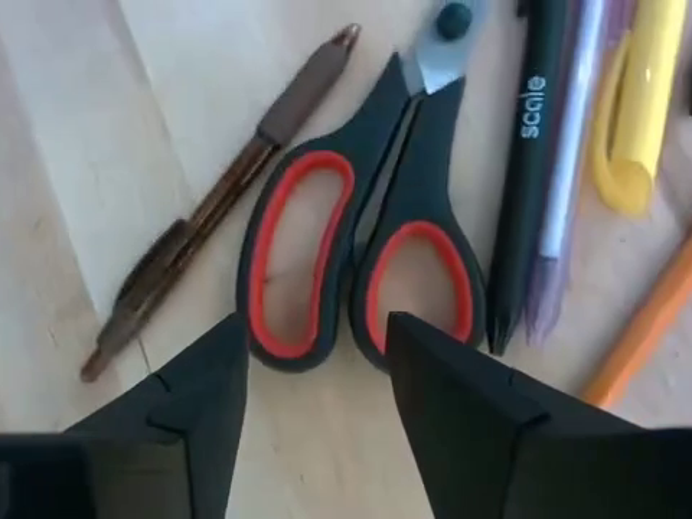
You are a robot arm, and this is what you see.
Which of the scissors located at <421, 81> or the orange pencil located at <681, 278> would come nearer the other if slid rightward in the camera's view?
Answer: the scissors
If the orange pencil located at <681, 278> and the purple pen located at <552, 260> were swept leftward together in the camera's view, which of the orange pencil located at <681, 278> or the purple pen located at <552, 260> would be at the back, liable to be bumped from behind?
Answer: the orange pencil
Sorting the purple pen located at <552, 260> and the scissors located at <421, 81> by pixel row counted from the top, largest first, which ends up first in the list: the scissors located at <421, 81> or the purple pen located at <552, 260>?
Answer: the purple pen
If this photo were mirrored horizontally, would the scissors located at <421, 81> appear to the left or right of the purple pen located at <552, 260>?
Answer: right
